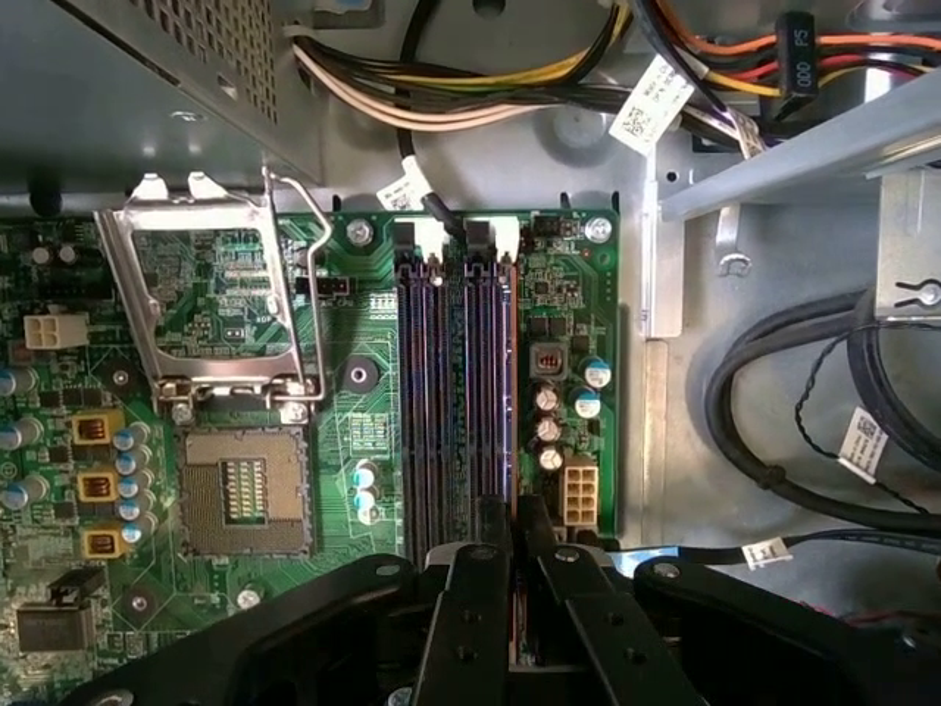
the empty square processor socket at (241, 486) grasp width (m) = 0.040
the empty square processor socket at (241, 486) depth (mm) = 184
